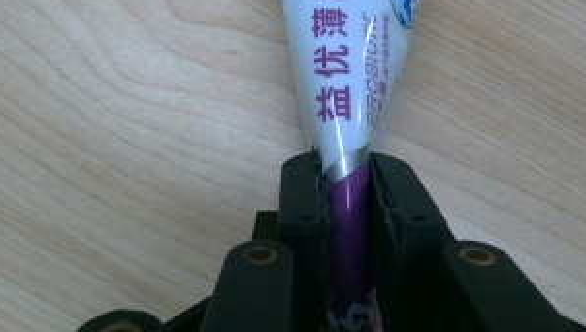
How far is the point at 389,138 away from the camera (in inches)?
5.04

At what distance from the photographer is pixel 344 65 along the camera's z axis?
9.1 cm

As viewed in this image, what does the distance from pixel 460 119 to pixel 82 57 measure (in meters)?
0.12

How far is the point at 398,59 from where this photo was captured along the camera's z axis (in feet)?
0.31

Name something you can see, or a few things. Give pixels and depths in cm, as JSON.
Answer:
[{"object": "toothpaste tube", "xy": [346, 74], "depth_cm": 9.1}]

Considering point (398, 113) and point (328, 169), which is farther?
point (398, 113)

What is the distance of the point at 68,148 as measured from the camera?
0.13 meters

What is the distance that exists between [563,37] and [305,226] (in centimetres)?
11.6

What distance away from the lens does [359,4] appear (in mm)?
92

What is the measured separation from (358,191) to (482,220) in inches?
2.18

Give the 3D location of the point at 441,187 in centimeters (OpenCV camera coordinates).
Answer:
(4.5, 0.6, 12.6)

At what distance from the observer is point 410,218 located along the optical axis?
7.5 centimetres

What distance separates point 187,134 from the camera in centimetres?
12.8

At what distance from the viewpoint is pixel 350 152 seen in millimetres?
91

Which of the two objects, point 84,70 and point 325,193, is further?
point 84,70

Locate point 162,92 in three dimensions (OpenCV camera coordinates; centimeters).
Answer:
(-4.0, -2.3, 12.9)

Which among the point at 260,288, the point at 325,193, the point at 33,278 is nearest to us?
the point at 260,288

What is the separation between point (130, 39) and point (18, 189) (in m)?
0.06
